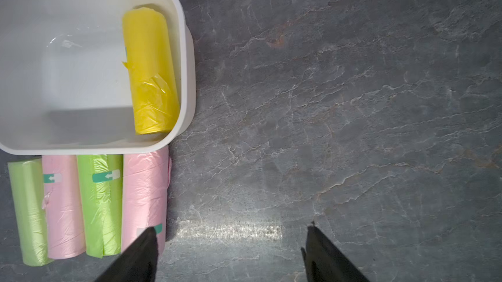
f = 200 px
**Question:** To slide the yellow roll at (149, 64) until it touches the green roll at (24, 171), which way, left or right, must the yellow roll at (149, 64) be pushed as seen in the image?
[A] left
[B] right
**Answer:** A

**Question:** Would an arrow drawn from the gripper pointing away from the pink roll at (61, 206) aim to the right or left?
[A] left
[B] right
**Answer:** B

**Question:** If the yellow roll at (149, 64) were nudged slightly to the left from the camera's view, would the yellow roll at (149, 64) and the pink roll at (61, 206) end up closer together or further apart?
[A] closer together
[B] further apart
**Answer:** A

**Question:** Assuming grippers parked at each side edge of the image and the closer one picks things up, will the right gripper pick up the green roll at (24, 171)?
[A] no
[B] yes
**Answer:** A

